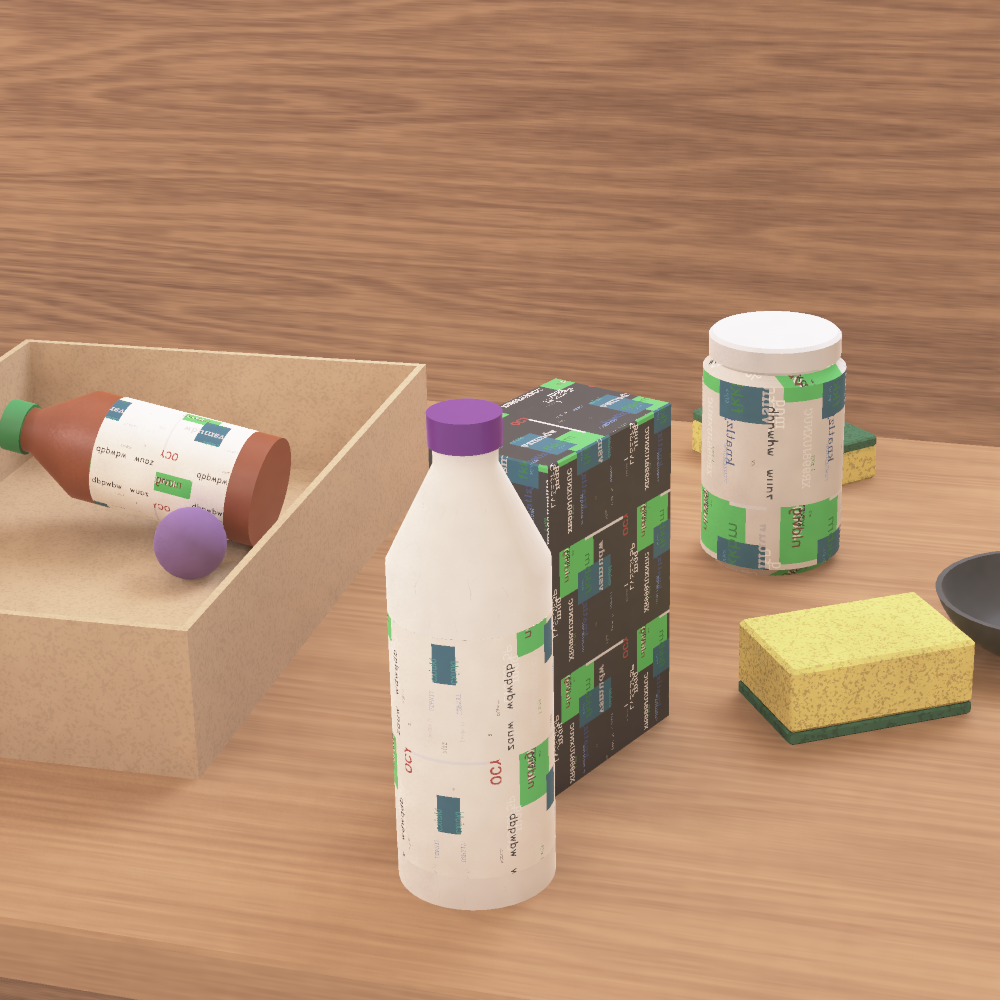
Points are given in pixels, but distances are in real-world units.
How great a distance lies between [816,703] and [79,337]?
0.878 metres

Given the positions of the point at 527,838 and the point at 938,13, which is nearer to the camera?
the point at 527,838

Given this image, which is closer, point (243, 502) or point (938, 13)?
point (243, 502)

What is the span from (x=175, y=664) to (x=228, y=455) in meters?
0.252

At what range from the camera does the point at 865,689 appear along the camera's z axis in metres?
1.045

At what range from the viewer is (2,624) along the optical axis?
1.021 m

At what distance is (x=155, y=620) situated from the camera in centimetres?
118.0

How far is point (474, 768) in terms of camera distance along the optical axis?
894 millimetres

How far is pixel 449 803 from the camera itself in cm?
90.2

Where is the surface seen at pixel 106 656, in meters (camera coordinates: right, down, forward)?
(-0.178, 0.071, 1.014)

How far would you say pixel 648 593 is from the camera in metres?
1.033

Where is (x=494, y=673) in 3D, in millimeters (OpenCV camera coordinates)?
(-2, 68, 880)

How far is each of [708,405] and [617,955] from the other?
402 millimetres

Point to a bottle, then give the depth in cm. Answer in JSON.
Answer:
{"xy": [154, 460], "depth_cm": 124.1}

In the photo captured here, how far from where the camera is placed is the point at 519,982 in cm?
87.0

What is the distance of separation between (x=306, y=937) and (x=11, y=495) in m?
0.529

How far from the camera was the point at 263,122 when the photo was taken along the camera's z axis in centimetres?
163.2

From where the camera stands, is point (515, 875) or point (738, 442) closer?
point (515, 875)

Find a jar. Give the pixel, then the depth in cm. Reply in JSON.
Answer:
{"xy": [772, 442], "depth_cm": 118.9}
